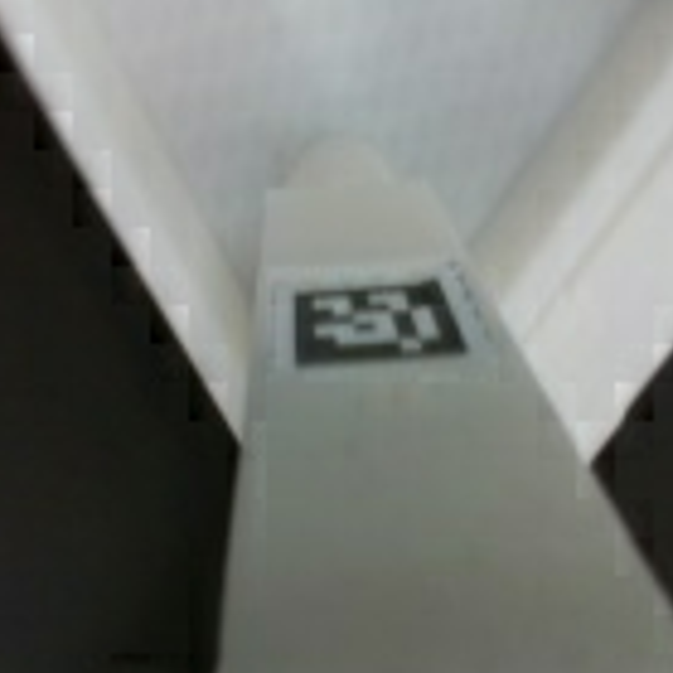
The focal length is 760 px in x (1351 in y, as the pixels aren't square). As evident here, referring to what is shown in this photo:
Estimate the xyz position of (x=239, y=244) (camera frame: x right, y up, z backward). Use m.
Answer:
(-0.022, 0.012, -0.175)

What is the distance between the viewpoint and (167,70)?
167 mm

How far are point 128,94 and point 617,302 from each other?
105 mm

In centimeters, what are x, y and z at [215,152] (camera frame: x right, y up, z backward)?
(-2.7, 2.3, -17.1)

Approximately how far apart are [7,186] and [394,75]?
0.086 meters

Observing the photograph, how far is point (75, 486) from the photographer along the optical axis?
7.26 inches

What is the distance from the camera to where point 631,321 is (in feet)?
0.513

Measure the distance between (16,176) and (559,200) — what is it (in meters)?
0.117

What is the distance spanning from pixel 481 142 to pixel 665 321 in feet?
0.148

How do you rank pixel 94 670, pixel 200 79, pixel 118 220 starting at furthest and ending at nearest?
pixel 94 670
pixel 200 79
pixel 118 220

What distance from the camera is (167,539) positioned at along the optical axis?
18.9 cm

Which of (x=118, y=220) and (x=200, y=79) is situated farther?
(x=200, y=79)

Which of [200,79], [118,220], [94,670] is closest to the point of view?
[118,220]

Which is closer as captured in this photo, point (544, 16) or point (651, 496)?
point (544, 16)

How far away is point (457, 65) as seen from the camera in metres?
0.171

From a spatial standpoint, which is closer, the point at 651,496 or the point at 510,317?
the point at 510,317

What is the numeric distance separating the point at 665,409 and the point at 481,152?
2.45 inches

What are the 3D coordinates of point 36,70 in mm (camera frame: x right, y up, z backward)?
(-54, 27, -138)

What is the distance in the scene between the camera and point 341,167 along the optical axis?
0.168 m

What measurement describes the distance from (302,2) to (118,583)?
3.61 inches

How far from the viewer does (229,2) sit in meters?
0.165

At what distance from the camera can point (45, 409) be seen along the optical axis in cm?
18.0

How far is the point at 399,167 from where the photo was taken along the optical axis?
0.571 ft
